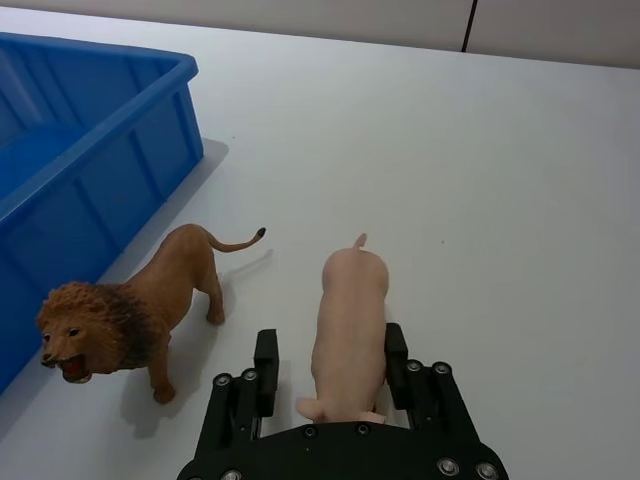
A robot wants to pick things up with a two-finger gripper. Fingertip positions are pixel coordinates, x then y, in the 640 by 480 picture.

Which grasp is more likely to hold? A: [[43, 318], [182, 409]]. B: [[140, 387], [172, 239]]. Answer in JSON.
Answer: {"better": "A", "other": "slips"}

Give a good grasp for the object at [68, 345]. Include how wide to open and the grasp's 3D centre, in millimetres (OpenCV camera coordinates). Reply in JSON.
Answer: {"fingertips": [[91, 279], [233, 329]], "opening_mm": 72, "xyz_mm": [-67, 26, 164]}

